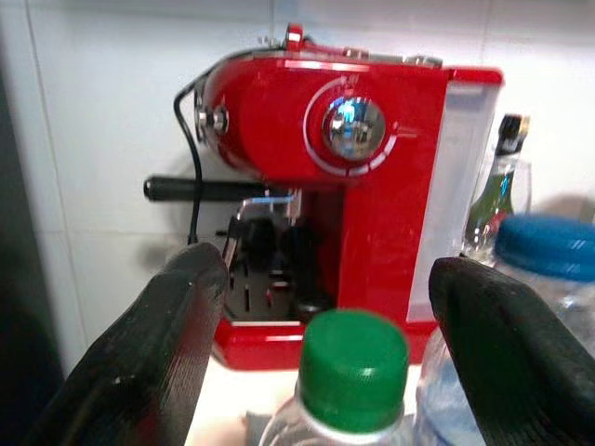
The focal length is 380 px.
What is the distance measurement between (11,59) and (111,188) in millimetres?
184

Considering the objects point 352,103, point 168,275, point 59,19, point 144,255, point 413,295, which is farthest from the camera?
point 144,255

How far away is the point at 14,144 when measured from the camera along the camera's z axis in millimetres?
458

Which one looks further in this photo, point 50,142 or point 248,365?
point 50,142

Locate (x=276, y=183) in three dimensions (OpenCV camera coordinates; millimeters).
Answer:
(-20, -31, 304)

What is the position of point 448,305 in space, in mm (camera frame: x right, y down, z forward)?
(36, 20, 92)

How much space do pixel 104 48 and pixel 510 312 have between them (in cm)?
53.2

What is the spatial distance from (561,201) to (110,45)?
0.66 metres

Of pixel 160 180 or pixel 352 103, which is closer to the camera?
pixel 352 103

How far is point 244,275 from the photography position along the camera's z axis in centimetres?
44.4

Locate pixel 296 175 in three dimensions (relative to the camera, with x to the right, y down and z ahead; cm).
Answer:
(-0.4, -3.7, 29.9)

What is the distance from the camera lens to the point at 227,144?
0.30 m

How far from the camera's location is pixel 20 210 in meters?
0.46

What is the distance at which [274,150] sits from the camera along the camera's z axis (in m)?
0.29

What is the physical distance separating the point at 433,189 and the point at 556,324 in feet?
0.89

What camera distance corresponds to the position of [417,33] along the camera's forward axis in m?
0.50

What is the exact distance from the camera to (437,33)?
0.50m

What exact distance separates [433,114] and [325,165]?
0.09 metres

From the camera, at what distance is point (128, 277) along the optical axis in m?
0.56

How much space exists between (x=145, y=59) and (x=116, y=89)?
0.05m

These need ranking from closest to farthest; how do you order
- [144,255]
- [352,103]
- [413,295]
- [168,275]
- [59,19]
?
[168,275] → [352,103] → [413,295] → [59,19] → [144,255]

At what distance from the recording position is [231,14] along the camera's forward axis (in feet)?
1.52

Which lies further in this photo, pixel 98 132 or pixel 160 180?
pixel 98 132
